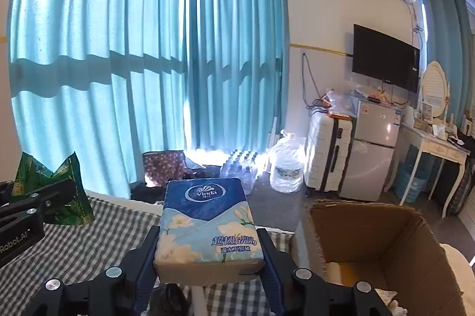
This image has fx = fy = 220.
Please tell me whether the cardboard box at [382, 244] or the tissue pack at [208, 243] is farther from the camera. the cardboard box
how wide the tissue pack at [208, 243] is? 4.9 centimeters
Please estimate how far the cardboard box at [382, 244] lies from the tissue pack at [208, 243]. 38.6 centimeters
